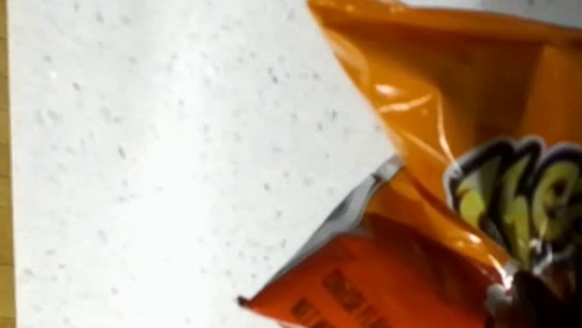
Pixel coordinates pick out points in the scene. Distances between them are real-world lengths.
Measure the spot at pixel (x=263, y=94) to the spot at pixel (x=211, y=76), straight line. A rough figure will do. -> approximately 2 centimeters
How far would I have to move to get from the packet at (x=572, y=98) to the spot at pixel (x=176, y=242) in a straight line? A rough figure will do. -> approximately 21 centimeters
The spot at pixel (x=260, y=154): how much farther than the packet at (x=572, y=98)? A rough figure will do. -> approximately 16 centimeters
